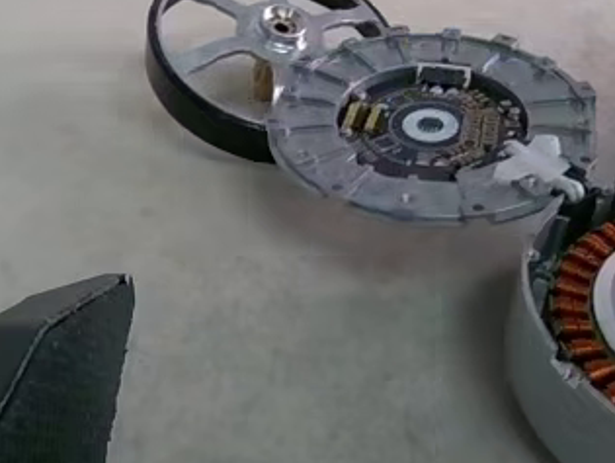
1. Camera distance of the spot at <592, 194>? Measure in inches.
~6.7 inches
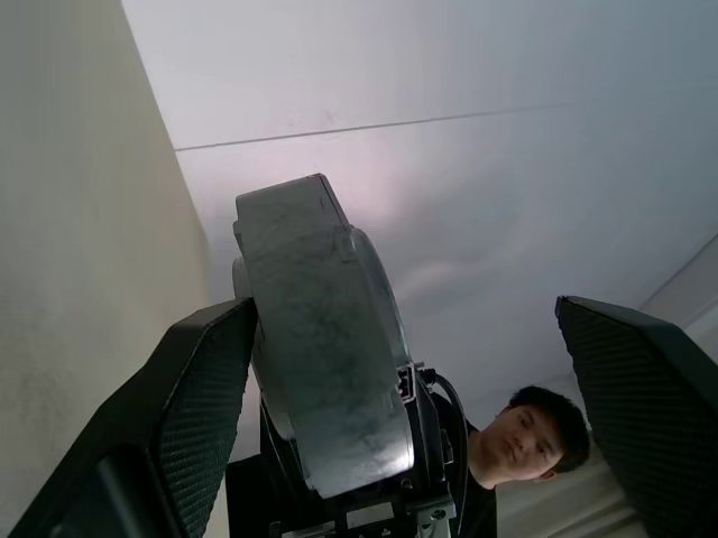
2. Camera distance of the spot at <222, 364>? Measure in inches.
~3.2 inches
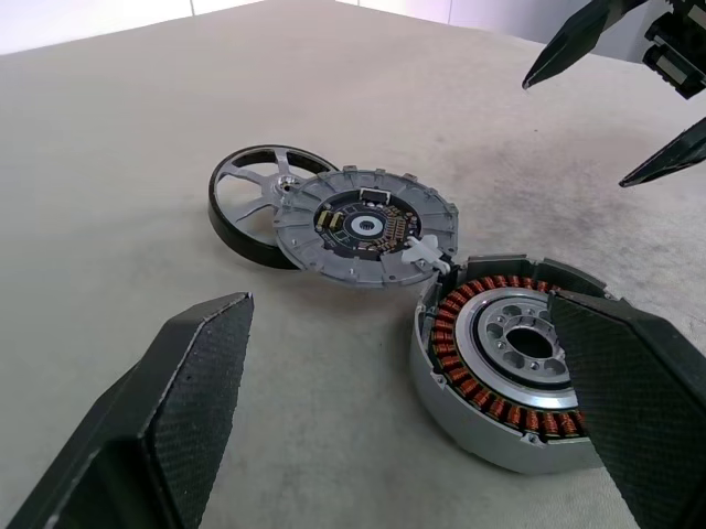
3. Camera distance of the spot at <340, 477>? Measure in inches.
~5.6 inches
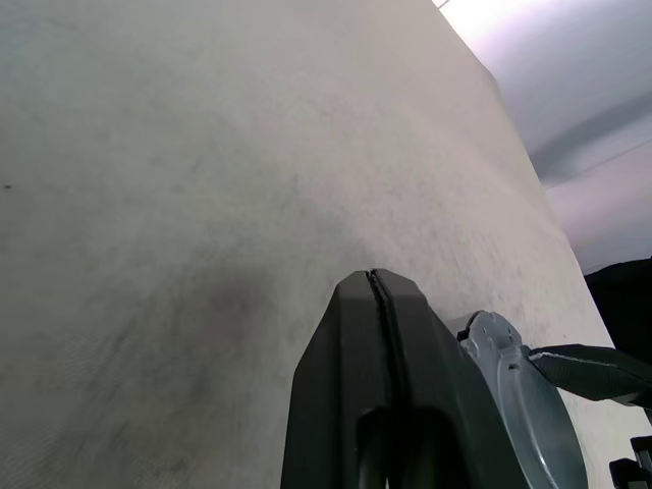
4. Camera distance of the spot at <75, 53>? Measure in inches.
~4.8 inches
